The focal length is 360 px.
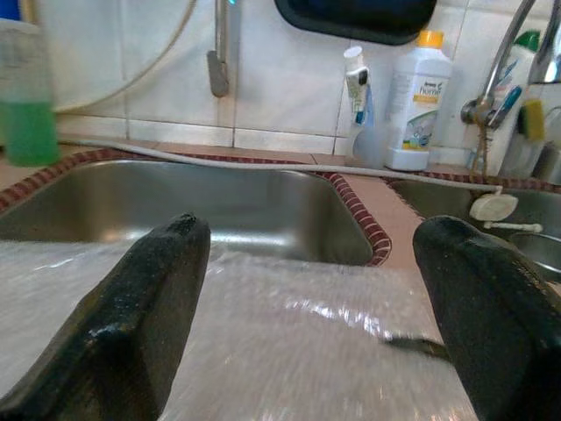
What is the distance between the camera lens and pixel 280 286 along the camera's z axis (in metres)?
0.251

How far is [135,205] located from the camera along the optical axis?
597 mm

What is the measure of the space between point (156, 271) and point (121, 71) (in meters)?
0.640

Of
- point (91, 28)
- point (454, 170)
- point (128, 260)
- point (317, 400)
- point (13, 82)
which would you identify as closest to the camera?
point (128, 260)

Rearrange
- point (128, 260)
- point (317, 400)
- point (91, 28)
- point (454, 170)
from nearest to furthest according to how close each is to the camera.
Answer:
point (128, 260)
point (317, 400)
point (91, 28)
point (454, 170)

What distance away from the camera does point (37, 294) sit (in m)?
0.215

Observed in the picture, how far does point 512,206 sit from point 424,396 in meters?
0.600

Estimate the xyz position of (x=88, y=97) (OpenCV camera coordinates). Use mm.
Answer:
(-338, -189, 614)

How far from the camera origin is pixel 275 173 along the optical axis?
60.0 cm

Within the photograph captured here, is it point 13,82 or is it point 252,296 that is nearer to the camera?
point 252,296

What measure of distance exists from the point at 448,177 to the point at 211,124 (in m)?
0.449

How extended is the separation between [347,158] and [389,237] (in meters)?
0.233

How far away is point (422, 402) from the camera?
177 millimetres

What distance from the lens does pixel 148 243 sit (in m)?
0.075

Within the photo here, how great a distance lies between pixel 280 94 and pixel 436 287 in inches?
23.53

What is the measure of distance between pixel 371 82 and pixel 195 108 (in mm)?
326

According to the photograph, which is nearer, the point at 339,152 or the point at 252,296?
the point at 252,296

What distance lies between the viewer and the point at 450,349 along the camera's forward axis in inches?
3.33

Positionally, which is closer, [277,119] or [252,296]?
[252,296]

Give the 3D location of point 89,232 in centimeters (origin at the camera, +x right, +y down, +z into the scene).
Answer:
(-30.2, 4.4, 55.2)

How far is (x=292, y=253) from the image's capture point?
620 millimetres

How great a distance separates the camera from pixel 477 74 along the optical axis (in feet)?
2.144

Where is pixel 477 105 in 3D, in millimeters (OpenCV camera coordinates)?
(371, -187, 654)
